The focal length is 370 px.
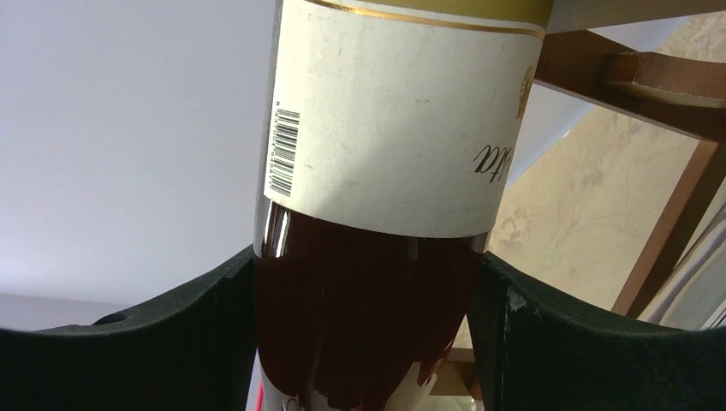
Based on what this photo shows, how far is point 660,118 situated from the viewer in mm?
223

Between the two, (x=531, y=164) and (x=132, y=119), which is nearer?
(x=132, y=119)

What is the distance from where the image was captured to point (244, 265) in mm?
115

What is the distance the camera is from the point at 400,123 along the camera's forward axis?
3.25 inches

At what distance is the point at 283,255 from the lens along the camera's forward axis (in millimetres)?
99

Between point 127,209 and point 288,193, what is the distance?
513 millimetres

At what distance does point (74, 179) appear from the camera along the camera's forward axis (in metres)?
0.449

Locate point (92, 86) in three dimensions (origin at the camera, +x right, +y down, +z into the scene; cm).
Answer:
(-25.6, -11.5, 34.0)

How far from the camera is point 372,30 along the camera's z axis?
3.06 inches

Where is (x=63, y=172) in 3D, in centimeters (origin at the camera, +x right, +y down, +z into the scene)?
(-36.6, -4.7, 43.9)

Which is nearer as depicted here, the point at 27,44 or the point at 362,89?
the point at 362,89

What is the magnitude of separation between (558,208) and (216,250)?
50.2 cm

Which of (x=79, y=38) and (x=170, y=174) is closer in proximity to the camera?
(x=79, y=38)

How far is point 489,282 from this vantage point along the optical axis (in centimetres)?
11.2

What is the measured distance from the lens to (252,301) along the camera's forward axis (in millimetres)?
118

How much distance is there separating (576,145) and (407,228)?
373 mm

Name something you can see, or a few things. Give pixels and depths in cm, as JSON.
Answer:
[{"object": "wine bottle", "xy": [385, 154], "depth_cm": 8.5}, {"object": "wine rack post", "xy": [669, 77], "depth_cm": 19.1}]

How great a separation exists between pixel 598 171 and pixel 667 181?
6.6 cm
